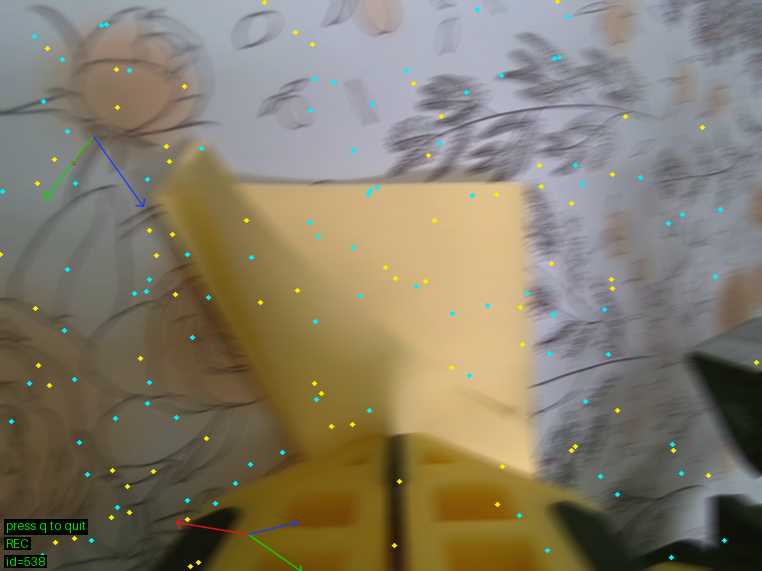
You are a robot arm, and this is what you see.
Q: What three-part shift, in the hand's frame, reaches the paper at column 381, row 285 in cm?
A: 0.3 cm left; 3.2 cm up; 1.2 cm forward
